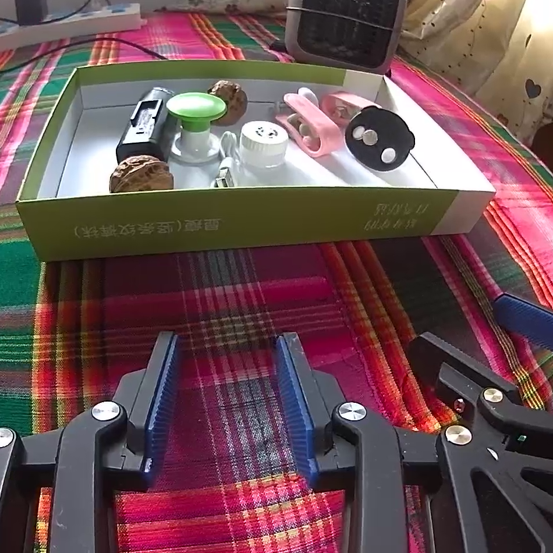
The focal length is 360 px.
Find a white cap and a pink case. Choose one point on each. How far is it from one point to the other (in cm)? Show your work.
White cap: pixel (264, 141), depth ≈ 18.7 cm
Pink case: pixel (322, 138), depth ≈ 20.0 cm
Offset in the image plane ≈ 3.7 cm
Depth offset = 20.0 - 18.7 = 1.3 cm
Total distance = sqrt(offset in the image plane^2 + depth offset^2) = sqrt(3.7^2 + 1.3^2) = 3.9 cm
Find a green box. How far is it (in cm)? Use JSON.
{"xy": [70, 215], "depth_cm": 12.7}
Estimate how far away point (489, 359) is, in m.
0.132
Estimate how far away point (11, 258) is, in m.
0.147
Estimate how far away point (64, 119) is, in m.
0.187
